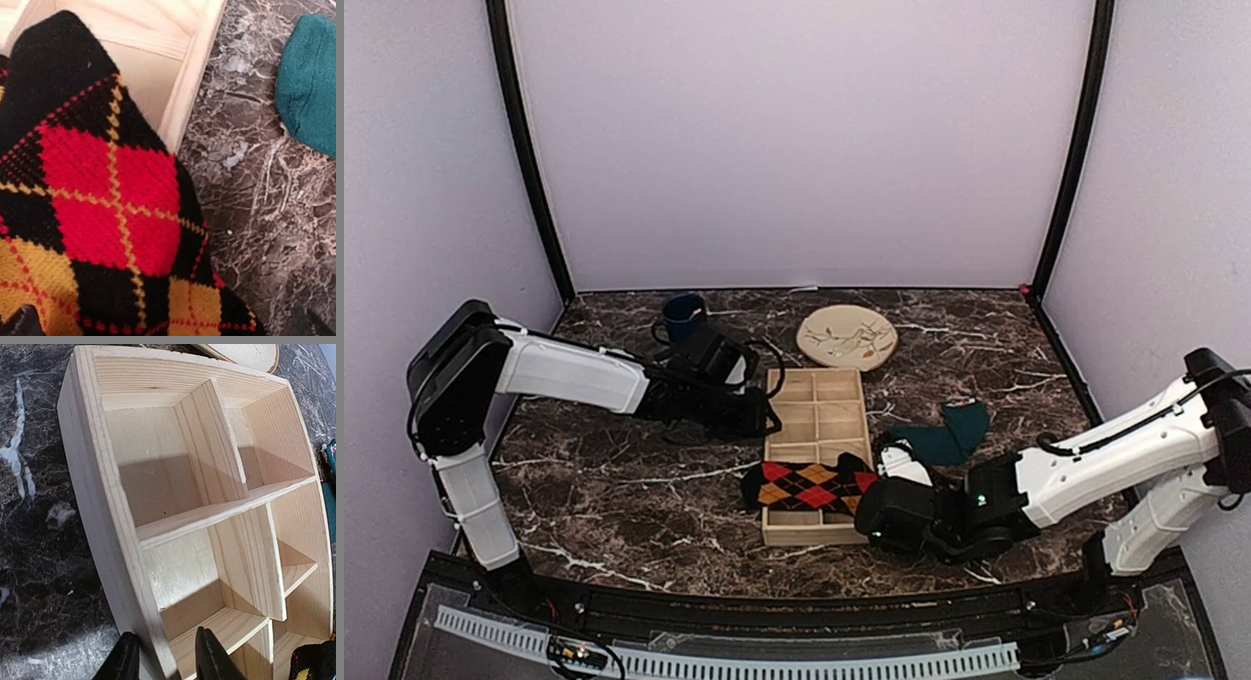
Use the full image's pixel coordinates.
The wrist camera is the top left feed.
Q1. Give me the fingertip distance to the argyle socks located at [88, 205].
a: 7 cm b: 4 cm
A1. b

